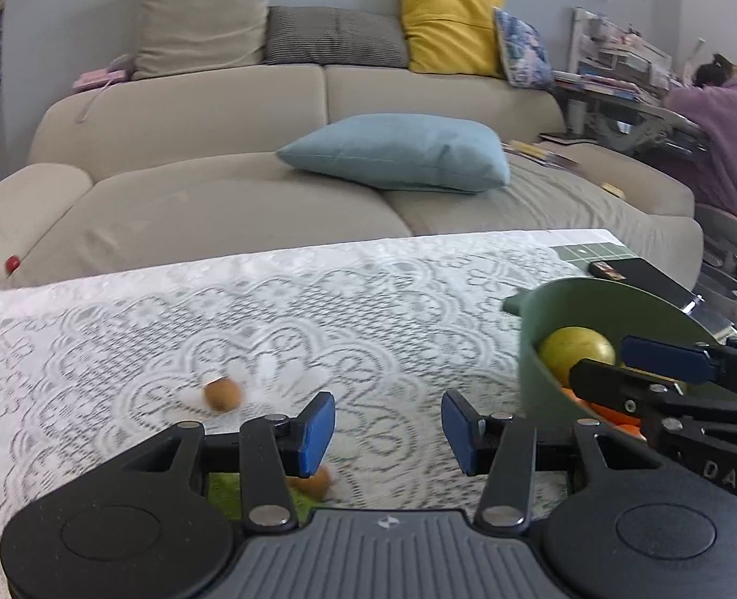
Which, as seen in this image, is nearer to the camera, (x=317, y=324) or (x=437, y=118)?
(x=317, y=324)

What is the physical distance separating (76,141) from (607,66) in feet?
7.026

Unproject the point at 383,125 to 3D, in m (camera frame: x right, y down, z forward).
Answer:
(0.029, -0.352, 0.752)

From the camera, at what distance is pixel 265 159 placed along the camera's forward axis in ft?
2.847

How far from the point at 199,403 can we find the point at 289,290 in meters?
0.180

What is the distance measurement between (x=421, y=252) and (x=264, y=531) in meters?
0.489

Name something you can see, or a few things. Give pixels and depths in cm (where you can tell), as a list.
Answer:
- bowl (535,334)
- blue cushion (402,153): 70.7 cm
- small brown fruit (222,393): 27.1 cm
- yellow-green fruit (574,352)
- beige sofa (226,206): 63.5 cm

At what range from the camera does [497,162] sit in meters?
0.691

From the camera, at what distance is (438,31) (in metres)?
1.134

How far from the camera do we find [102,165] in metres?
0.947

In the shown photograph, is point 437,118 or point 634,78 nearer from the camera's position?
point 437,118

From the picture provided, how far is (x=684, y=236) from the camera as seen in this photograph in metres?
0.875

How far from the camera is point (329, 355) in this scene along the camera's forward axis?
0.342 meters

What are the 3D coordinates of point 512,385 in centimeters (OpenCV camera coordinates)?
(12.2, 7.3, 31.6)

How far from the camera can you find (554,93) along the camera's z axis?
53.96 inches

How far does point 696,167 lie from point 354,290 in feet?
5.009

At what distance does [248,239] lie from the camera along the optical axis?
1.806 feet

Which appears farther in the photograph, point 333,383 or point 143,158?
point 143,158
